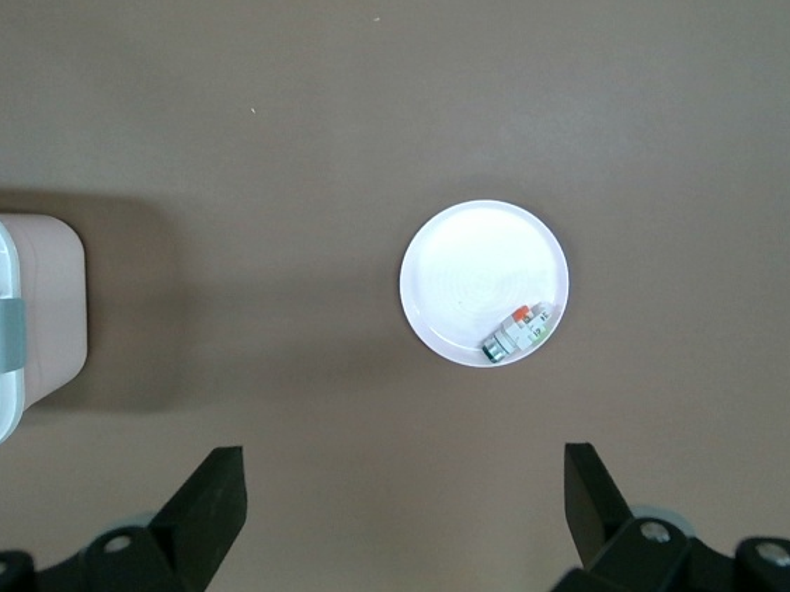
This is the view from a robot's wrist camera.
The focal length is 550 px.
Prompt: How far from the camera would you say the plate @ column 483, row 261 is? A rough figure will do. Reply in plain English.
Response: About 604 mm.

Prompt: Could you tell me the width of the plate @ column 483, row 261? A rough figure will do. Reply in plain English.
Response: About 183 mm across.

